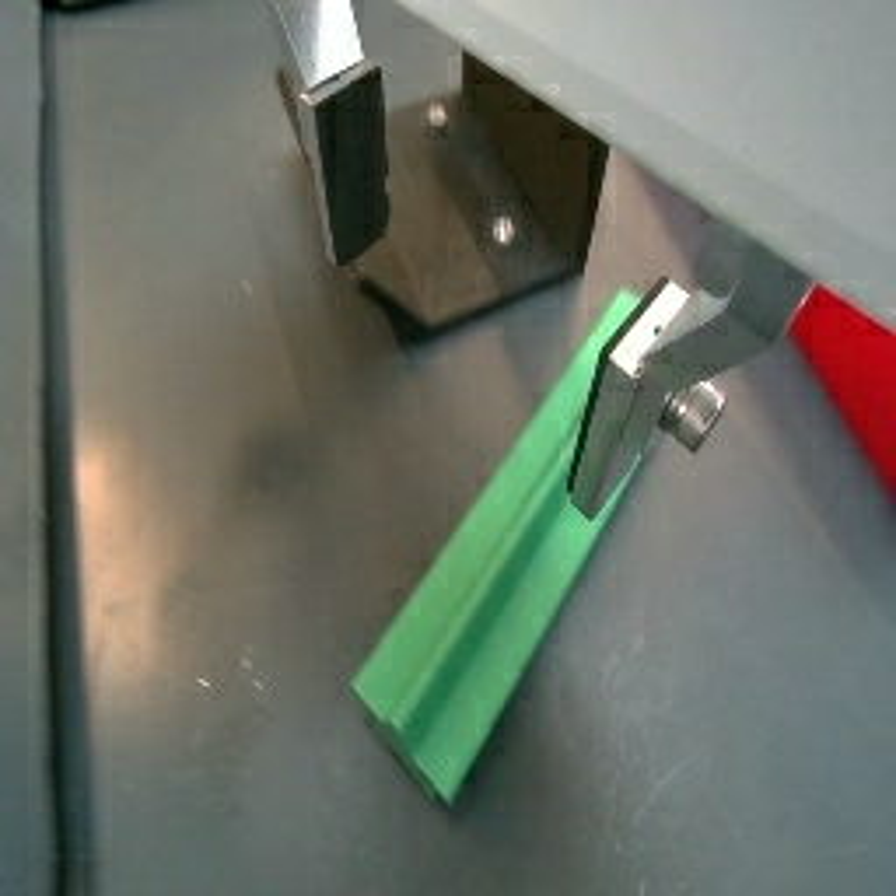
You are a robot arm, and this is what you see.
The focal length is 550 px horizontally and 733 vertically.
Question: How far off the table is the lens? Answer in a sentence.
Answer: The lens's height over the table is 172 millimetres.

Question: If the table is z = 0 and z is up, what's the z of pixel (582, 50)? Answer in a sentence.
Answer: Measured up from the table, pixel (582, 50) is at 133 millimetres.

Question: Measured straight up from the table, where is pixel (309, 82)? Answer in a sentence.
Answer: Relative to the table, the height of pixel (309, 82) is 94 millimetres.

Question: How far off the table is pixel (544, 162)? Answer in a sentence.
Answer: Measured up from the table, pixel (544, 162) is at 25 millimetres.

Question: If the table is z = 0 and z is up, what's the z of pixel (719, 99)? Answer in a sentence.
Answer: Pixel (719, 99) is 136 millimetres above the table.

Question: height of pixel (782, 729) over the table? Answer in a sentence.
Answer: Relative to the table, the height of pixel (782, 729) is 0 millimetres.

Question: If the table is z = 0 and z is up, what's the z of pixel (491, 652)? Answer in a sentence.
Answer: Pixel (491, 652) is 22 millimetres above the table.

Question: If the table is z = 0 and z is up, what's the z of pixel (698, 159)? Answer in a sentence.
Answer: Pixel (698, 159) is 131 millimetres above the table.

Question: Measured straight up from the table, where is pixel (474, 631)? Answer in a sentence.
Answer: Measured up from the table, pixel (474, 631) is at 28 millimetres.

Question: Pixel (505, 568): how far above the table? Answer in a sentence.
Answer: Pixel (505, 568) is 30 millimetres above the table.

